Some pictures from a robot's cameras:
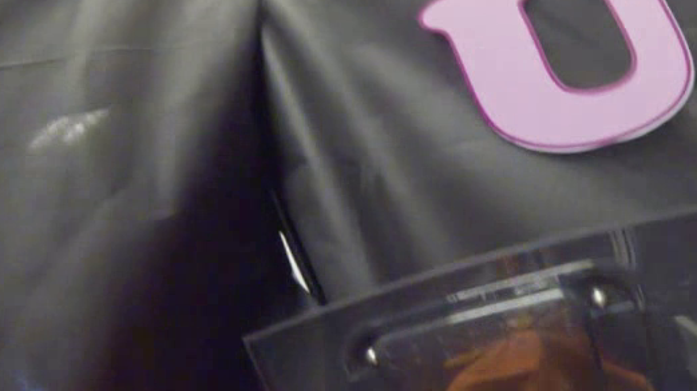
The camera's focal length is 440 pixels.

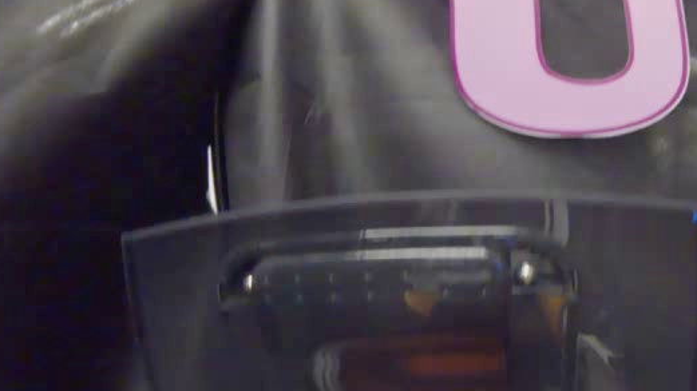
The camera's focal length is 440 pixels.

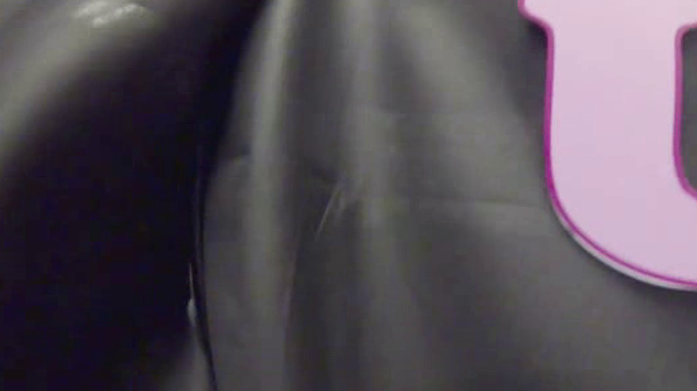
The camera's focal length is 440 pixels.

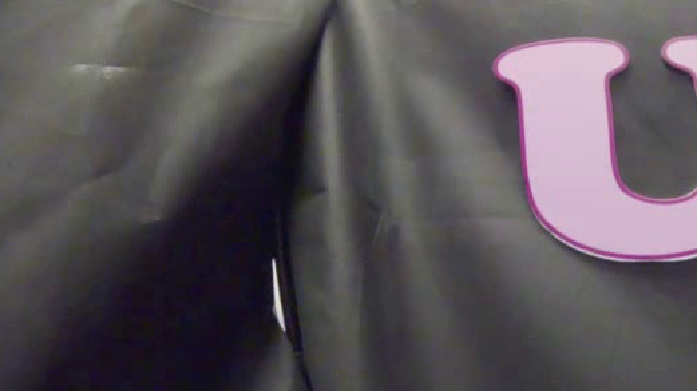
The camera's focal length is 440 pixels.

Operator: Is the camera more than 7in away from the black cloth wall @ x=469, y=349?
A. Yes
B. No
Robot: A
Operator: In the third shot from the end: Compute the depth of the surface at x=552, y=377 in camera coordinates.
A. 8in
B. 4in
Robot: A
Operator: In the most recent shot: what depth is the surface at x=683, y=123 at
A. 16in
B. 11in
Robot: B
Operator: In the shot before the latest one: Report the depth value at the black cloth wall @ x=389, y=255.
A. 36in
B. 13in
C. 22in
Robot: B
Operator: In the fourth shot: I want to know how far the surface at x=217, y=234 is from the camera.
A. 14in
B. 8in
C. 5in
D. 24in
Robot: A
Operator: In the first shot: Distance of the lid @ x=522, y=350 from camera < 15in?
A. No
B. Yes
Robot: B
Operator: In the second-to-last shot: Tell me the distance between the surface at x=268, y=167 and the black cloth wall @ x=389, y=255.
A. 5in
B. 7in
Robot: A
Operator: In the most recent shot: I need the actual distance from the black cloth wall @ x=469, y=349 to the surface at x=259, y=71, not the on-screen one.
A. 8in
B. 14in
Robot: B
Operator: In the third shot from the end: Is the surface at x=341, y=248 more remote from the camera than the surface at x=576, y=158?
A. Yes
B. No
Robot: B
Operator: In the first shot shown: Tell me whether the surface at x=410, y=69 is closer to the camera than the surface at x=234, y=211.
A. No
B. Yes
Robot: A
